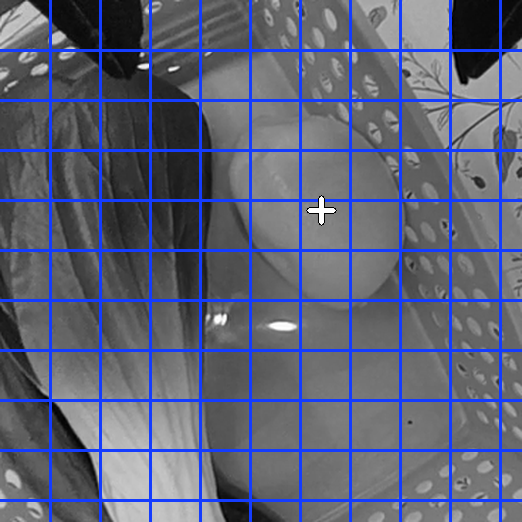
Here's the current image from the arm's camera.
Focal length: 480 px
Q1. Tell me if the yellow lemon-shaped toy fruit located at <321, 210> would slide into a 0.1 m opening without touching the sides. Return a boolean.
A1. True

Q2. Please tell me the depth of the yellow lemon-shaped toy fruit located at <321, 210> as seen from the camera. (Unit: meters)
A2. 0.174

